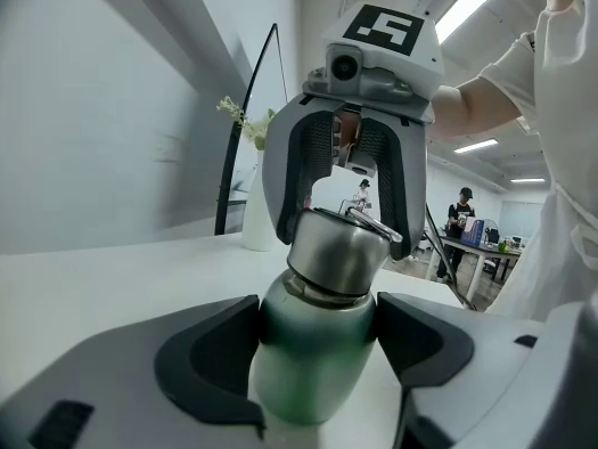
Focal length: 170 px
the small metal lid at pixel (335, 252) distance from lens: 6.9 centimetres.
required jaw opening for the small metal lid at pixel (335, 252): 4.2 centimetres.
